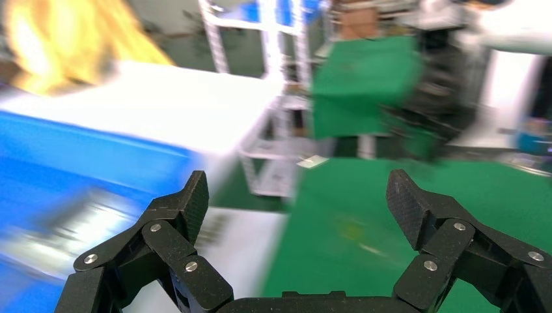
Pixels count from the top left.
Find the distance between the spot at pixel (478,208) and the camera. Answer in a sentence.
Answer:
The spot at pixel (478,208) lies at roughly 61.4 cm from the camera.
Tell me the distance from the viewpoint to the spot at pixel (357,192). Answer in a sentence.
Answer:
Along the camera's viewing axis, the spot at pixel (357,192) is 71.2 cm out.
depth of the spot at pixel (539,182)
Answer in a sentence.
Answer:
The spot at pixel (539,182) appears at a camera distance of 65.2 cm.
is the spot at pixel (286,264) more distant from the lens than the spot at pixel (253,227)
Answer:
No
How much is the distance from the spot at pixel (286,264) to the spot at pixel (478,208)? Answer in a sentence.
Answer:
The 3D distance between the spot at pixel (286,264) and the spot at pixel (478,208) comes to 43.8 cm.
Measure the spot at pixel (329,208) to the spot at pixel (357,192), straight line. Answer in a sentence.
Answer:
The real-world distance between the spot at pixel (329,208) and the spot at pixel (357,192) is approximately 9.1 cm.
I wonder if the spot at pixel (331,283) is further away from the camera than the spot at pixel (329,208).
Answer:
No
